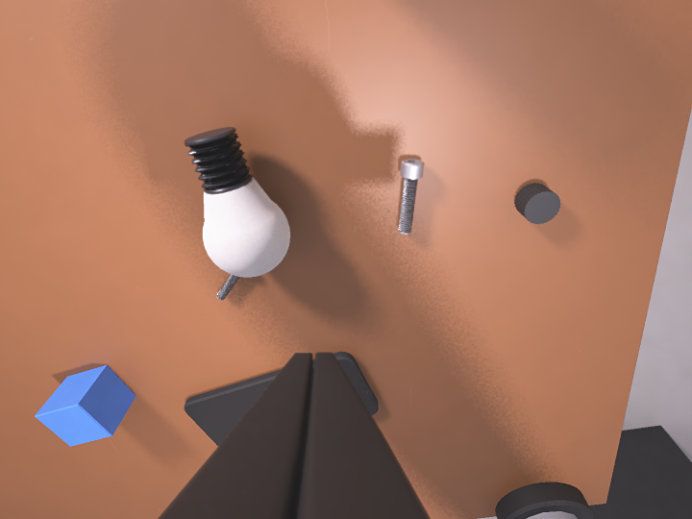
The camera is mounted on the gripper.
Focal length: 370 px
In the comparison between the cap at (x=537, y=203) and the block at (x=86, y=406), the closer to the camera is the cap.
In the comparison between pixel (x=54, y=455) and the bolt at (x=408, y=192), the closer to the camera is the bolt at (x=408, y=192).
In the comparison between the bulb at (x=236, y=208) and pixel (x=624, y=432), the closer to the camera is the bulb at (x=236, y=208).
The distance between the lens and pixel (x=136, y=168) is 209 mm.
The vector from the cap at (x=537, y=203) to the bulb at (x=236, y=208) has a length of 161 mm.
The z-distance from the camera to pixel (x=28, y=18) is 174 mm.
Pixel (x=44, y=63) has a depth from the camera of 183 mm.
